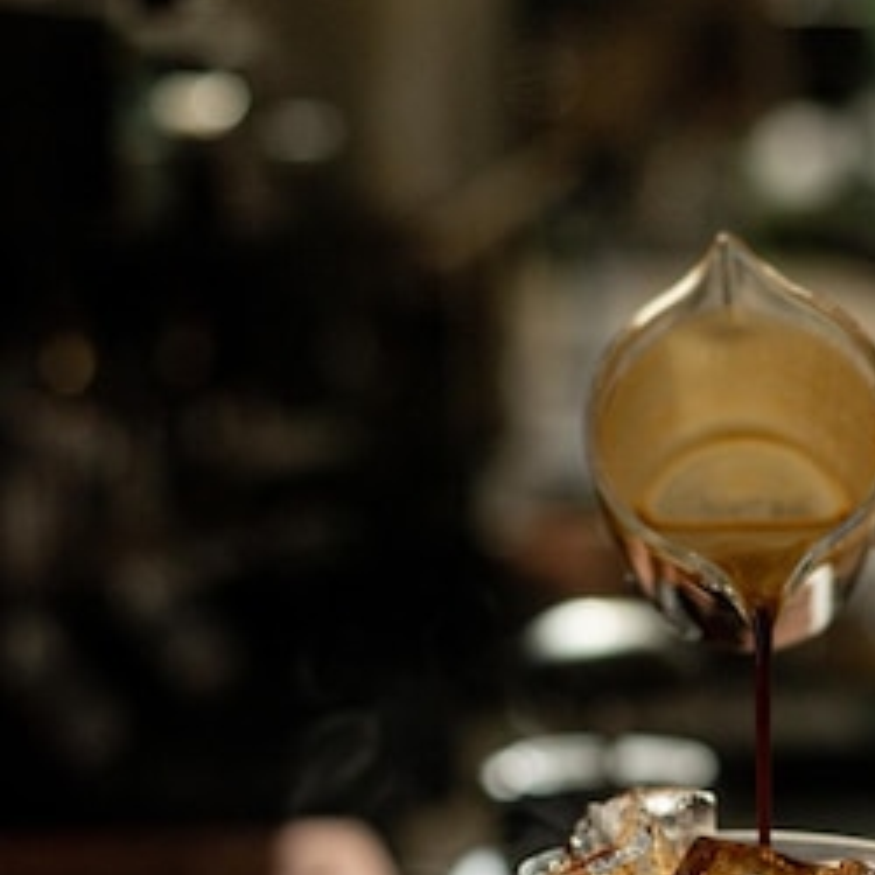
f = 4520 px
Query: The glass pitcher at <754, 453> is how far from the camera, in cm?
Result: approx. 90.6 centimeters
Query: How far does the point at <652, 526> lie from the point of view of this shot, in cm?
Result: approx. 90.9 centimeters
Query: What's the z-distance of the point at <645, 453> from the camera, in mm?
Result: approx. 907 millimeters
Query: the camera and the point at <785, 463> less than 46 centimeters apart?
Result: no
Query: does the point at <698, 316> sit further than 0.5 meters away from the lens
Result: yes
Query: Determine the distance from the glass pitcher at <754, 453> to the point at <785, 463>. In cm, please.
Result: approx. 0.9 centimeters
